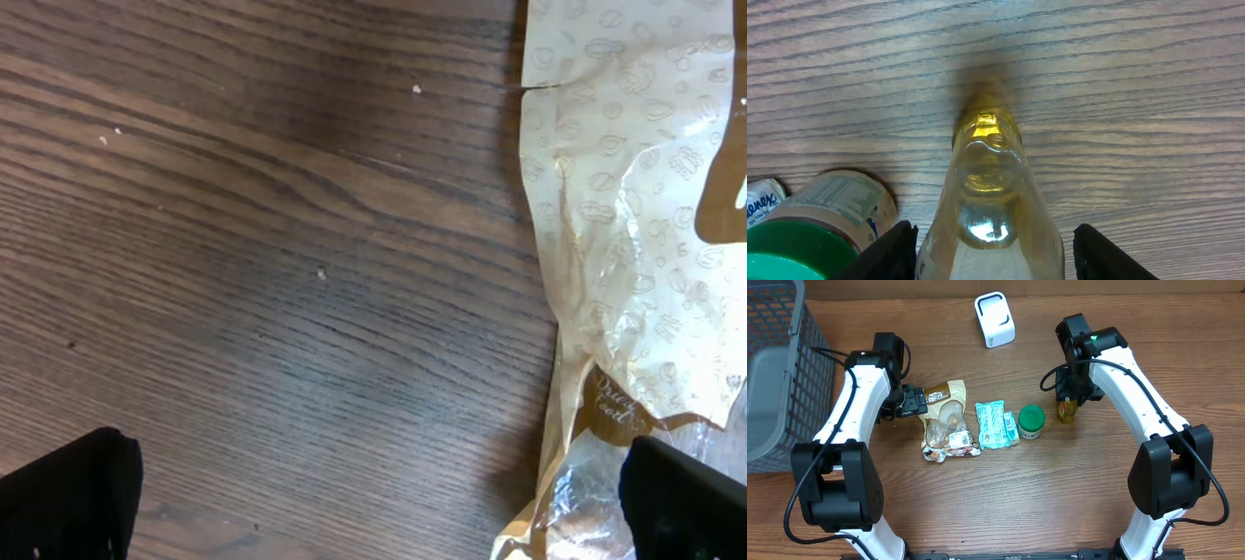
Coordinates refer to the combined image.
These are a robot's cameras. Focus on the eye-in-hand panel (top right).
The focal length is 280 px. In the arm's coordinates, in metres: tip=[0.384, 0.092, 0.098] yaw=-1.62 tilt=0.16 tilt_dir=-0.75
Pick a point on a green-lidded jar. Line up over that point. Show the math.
Green-lidded jar: pixel (805, 231)
Going straight down, the gripper lands at: (987, 139)
Offset right in the picture ~ -0.088 m
Offset up in the picture ~ -0.021 m
Picture right, in the arm's axes = (cos(yaw), sin(yaw)) = (cos(-1.62), sin(-1.62)) = (-0.049, -0.999)
Picture up, in the arm's axes = (-sin(yaw), cos(yaw)) = (0.999, -0.049)
Move = offset right * picture right + offset up * picture up = -0.088 * (-0.049, -0.999) + (-0.021) * (0.999, -0.049) = (-0.017, 0.089) m
Target = tip + move = (0.384, 0.092) + (-0.017, 0.089) = (0.367, 0.181) m
Length of the move = sqrt((-0.017)**2 + 0.089**2) = 0.091 m
Lined up before the move (within 0.02 m)? 0.091 >= 0.02, so no
